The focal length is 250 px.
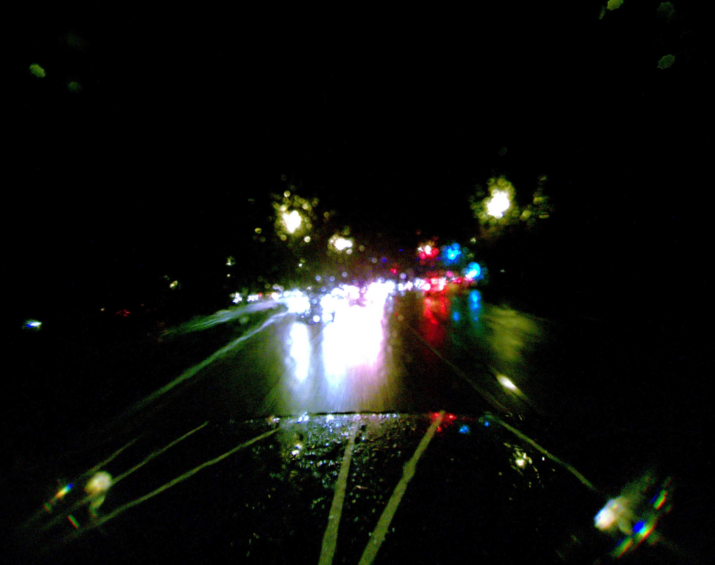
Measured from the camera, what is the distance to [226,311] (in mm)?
19434

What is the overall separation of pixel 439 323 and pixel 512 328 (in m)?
2.39

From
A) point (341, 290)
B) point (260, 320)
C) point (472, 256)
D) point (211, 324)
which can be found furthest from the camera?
point (472, 256)

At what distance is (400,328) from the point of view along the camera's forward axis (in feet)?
28.9

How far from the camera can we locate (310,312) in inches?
440

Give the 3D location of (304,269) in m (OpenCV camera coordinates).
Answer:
(-16.88, -4.81, 78.35)

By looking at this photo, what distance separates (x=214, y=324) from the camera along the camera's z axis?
22.3 feet

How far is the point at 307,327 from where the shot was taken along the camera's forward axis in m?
10.8

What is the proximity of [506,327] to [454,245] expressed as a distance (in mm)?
33146

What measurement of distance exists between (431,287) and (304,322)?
16602 millimetres

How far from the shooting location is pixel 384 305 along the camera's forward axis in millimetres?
17501

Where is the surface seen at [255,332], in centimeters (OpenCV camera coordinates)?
(-363, 166, 876)

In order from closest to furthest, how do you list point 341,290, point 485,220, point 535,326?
point 535,326, point 341,290, point 485,220

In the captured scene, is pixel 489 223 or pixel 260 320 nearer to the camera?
pixel 260 320

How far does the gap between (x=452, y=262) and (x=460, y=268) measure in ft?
4.57

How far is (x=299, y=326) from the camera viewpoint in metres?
10.3

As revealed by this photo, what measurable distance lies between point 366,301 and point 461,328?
467 inches

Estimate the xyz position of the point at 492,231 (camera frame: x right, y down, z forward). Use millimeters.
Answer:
(14675, -5943, 27594)

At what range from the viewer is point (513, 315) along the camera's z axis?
1053cm

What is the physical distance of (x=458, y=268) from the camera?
128 feet

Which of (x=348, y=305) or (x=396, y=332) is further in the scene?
(x=348, y=305)

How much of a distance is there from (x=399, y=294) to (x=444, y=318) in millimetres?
19316

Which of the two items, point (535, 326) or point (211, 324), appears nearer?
point (211, 324)
